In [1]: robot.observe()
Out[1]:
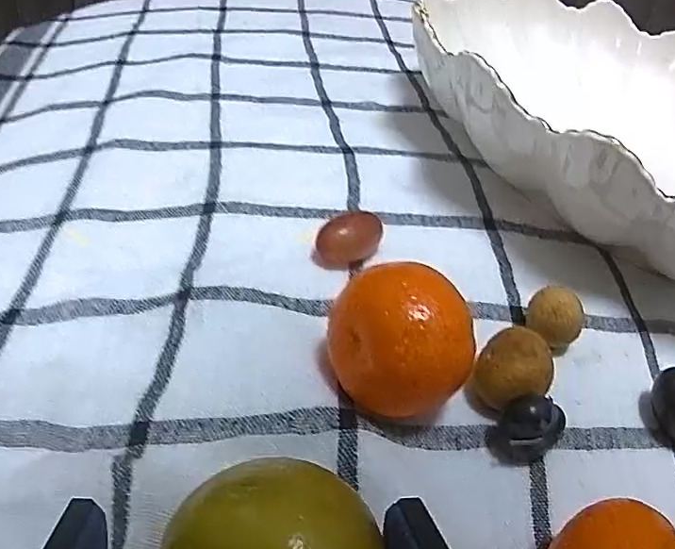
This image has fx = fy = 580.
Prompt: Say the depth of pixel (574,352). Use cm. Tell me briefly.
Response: Around 20.2 cm.

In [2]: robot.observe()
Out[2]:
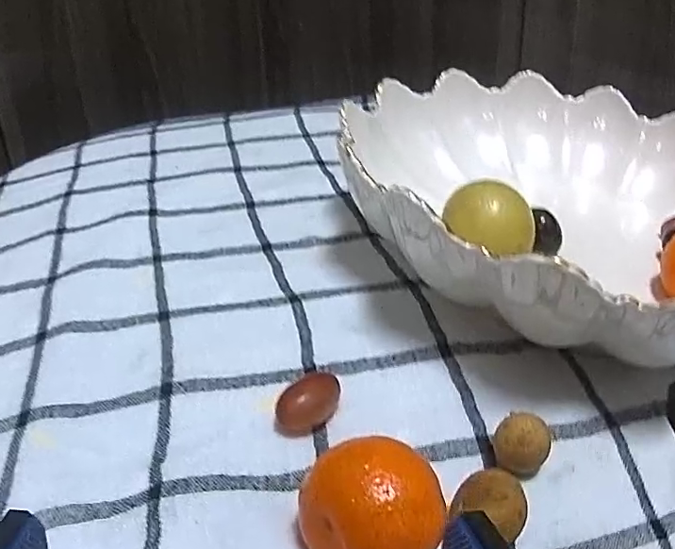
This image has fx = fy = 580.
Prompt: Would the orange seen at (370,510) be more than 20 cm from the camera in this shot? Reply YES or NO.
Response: NO

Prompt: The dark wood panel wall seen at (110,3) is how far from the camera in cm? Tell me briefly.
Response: 57.6 cm.

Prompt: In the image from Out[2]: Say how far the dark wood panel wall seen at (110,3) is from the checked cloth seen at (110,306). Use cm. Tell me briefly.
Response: About 47.3 cm.

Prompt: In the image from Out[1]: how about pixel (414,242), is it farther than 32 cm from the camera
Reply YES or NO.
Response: NO

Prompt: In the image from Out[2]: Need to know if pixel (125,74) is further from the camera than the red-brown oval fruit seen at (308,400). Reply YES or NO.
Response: YES

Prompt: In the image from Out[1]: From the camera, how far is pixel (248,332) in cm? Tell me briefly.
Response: About 18.4 cm from the camera.

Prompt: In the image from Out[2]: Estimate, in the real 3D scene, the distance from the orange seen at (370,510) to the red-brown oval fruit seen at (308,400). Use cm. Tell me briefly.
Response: Close to 7.1 cm.

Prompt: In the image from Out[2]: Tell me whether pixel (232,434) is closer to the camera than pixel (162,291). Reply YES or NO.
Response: YES

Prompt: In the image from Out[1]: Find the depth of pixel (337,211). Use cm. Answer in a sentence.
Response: It's roughly 24.3 cm from the lens.

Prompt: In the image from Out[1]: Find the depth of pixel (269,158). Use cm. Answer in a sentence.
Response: It's 26.4 cm away.

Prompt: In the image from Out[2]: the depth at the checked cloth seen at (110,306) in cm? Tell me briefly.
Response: About 26.8 cm from the camera.

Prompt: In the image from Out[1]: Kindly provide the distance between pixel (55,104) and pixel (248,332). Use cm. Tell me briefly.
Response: Around 19.8 cm.

